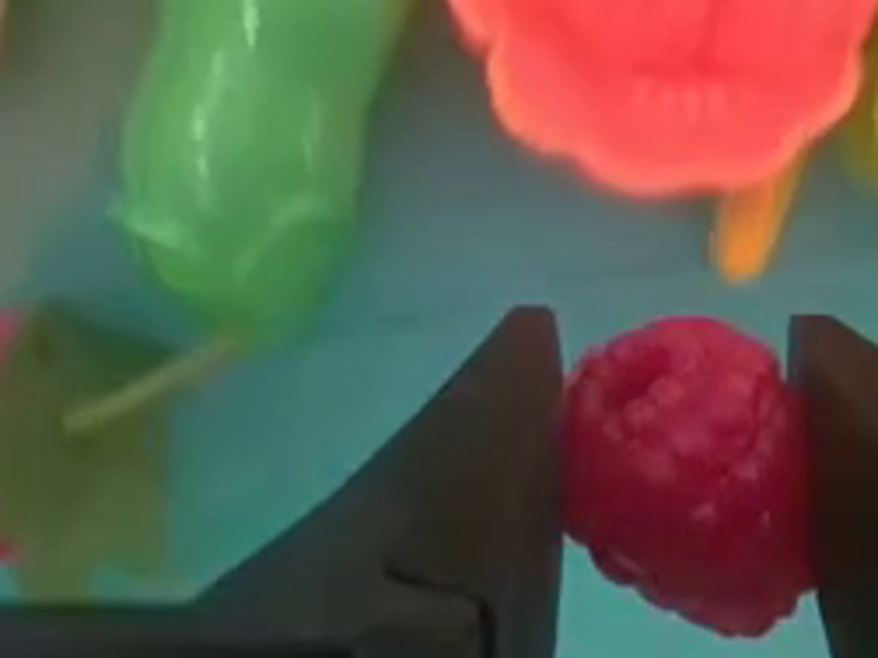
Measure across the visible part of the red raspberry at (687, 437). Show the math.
Actual span ≈ 2.5 cm
Edge pixels: (687, 320), (687, 617)
Span in pixels = 617 - 320 = 297 px
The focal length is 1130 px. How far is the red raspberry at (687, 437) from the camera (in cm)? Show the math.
Depth = focal length * actual span / span in pixels = 1130 * 2.5 / 297 = 9.5 cm
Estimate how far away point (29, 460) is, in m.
0.13
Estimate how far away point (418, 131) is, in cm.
16.2
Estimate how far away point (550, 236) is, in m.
0.17
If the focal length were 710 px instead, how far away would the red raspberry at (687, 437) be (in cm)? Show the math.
Depth = focal length * actual span / span in pixels = 710 * 2.5 / 297 = 6.0 cm
